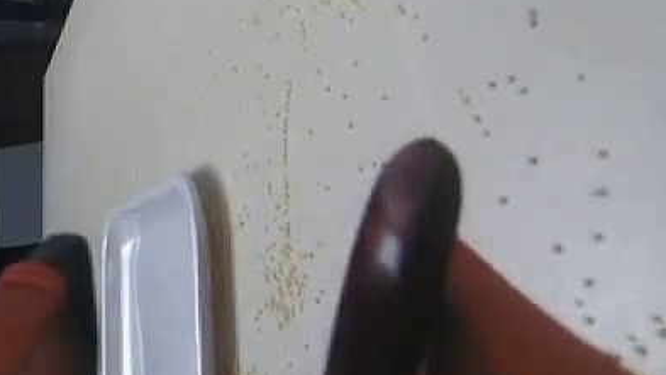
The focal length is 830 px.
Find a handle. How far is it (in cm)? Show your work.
Position in the image: (392, 304)
Endpoints: (336, 315), (430, 338)
Span in the image = √((430 − 336)² + (338 − 315)²) = 97 px
True span ≈ 1.1 cm
Distance from the camera = focal length × true span / span in the image = 830 × 1.1 / 97 = 9.4 cm
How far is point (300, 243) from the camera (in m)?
0.260
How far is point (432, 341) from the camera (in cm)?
9.7
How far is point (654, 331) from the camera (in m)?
0.132
